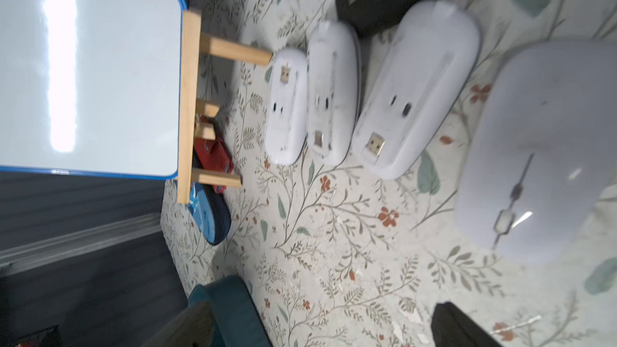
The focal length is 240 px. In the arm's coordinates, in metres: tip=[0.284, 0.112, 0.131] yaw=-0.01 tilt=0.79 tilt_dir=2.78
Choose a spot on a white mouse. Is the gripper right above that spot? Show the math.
White mouse: pixel (568, 94)
Where the gripper would land: (437, 223)
Offset right in the picture ≈ 0.058 m
Offset up in the picture ≈ 0.083 m
Picture right, in the arm's axes = (cos(yaw), sin(yaw)) = (cos(-0.01), sin(-0.01)) = (1.000, -0.010)
Picture up, in the arm's axes = (-sin(yaw), cos(yaw)) = (0.010, 1.000)
Move = offset right · picture right + offset up · picture up = 0.058 · (1.000, -0.010) + 0.083 · (0.010, 1.000) = (0.059, 0.082) m
Target = tip + move = (0.284, 0.112) + (0.059, 0.082) = (0.343, 0.194) m
Distance to move = √(0.059² + 0.082²) = 0.101 m
Lined up (within 0.02 m)? 0.101 ≥ 0.02, so no
